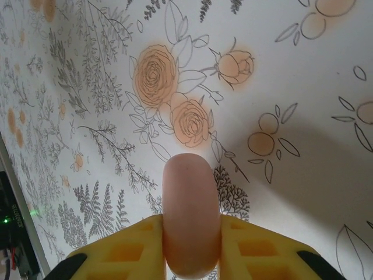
Question: What distance is the charging case at pixel <191, 215> from the camera at (mm)?
Answer: about 77 mm

Question: Report the charging case at pixel <191, 215>'s offset above or below the gripper's aim line in the gripper's frame. In mm, please.
Answer: up 16 mm

